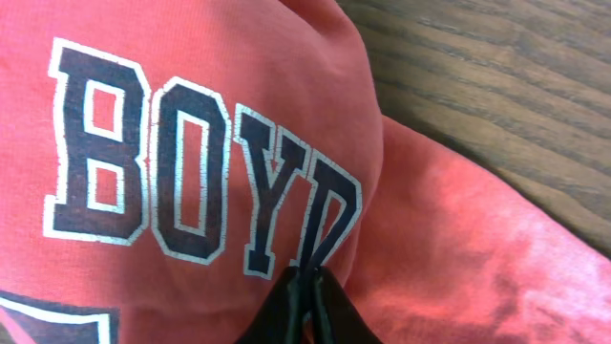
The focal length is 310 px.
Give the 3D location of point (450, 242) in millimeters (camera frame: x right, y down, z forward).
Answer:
(58, 28, 126)

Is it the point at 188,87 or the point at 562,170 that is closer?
the point at 188,87

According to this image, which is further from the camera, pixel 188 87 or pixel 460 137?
pixel 460 137

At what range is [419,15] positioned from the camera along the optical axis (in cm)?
13.1

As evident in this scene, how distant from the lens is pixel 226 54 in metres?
0.087

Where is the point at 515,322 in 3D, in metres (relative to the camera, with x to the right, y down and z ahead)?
(0.087, 0.063, 0.129)

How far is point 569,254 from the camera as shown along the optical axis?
0.424 feet

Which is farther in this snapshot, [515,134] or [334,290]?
[515,134]

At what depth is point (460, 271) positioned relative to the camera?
12.7 cm

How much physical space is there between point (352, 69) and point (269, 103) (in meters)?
0.036

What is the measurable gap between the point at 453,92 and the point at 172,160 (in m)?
0.115

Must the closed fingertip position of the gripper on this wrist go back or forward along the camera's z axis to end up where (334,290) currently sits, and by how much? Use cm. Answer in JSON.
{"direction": "back", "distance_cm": 2.1}

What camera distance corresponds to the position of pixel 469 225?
12.6 centimetres

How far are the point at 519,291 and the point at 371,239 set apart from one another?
2.67 inches

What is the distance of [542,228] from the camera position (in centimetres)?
12.8

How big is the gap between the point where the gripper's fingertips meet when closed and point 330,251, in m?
0.016

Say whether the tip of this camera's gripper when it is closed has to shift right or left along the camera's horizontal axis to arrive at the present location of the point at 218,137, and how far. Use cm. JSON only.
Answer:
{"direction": "left", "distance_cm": 2.4}

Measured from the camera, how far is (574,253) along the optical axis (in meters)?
0.130

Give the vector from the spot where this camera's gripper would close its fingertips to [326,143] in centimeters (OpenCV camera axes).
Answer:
(0.7, -4.3, 0.7)

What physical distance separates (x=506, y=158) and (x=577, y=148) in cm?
3.4

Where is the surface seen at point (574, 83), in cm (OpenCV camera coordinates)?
(11.9, -4.0, 13.7)

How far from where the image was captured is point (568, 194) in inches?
5.36

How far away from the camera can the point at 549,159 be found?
0.444 feet

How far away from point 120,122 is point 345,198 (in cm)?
7.0

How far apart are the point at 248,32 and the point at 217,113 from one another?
2.6 cm
